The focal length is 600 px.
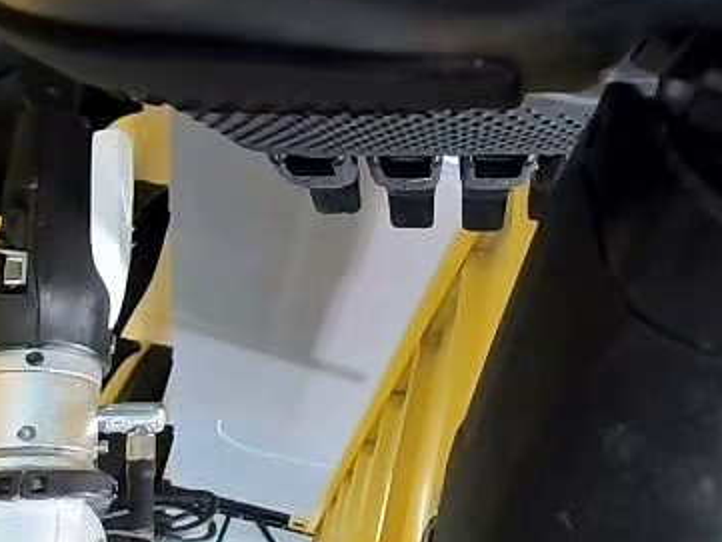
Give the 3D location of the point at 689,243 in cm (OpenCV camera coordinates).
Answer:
(3.9, -0.3, 6.8)

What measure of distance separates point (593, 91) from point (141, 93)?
0.189 ft

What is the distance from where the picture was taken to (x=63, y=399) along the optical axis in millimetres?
298

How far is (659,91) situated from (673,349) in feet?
0.107

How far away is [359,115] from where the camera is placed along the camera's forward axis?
3.46 inches

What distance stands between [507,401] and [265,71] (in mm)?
59

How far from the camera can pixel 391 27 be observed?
0.064 m

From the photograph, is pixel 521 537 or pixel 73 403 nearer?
pixel 521 537

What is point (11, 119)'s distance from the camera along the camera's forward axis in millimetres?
354

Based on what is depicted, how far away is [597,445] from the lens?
0.083 m

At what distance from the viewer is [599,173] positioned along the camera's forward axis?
7.7cm

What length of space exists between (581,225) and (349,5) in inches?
1.62

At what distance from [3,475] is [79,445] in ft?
0.092

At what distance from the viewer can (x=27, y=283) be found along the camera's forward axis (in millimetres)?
310

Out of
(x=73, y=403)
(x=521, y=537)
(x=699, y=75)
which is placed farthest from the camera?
(x=73, y=403)

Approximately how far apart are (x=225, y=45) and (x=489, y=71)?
1.18 inches

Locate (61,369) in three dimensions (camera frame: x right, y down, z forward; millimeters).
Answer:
(-131, 44, 302)

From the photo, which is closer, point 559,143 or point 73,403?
point 559,143

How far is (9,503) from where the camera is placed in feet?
0.912

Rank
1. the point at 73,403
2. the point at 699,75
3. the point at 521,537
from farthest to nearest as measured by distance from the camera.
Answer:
the point at 73,403 > the point at 521,537 > the point at 699,75

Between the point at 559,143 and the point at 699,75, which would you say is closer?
the point at 699,75

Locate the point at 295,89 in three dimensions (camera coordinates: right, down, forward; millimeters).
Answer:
(-8, -22, 75)

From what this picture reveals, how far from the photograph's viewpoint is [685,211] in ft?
0.218
